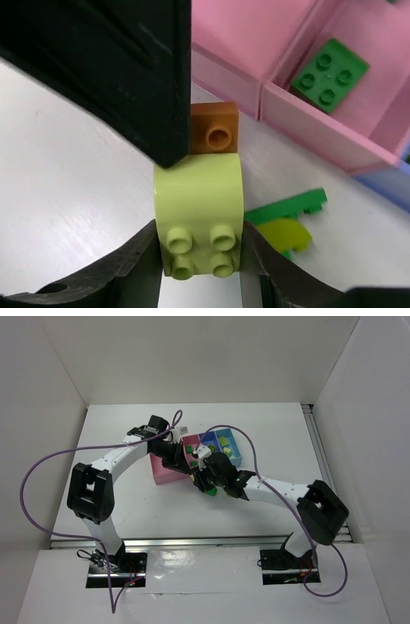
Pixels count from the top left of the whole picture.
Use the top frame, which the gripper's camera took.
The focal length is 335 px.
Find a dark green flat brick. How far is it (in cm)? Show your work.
Pixel: (330, 69)
Edges: (310, 61), (347, 93)
Apparent span = sqrt((347 - 310)^2 + (93 - 61)^2) = 49 px
Actual span: about 3.1 cm
Distance from the camera = focal length * actual span / apparent span = 335 * 3.1 / 49 = 21.2 cm
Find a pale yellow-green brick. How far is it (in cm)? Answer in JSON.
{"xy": [198, 192], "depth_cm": 12.0}
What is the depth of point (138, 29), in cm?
8.7
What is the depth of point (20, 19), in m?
0.079
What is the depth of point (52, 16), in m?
0.080
